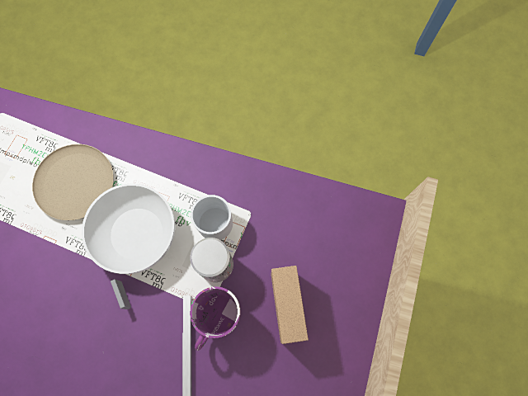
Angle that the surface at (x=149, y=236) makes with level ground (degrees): 0
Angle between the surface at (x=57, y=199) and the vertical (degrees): 90
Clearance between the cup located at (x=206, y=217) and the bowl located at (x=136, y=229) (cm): 4
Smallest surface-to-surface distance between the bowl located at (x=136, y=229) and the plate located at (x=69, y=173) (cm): 2
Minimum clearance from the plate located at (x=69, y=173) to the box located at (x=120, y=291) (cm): 16
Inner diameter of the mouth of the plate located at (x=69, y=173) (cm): 17
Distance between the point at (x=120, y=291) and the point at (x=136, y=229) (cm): 13
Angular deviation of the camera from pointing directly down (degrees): 17
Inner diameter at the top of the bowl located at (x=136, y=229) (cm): 17
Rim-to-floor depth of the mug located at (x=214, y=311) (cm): 10
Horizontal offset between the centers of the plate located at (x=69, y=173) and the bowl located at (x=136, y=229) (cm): 19
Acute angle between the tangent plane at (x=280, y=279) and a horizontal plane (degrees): 0
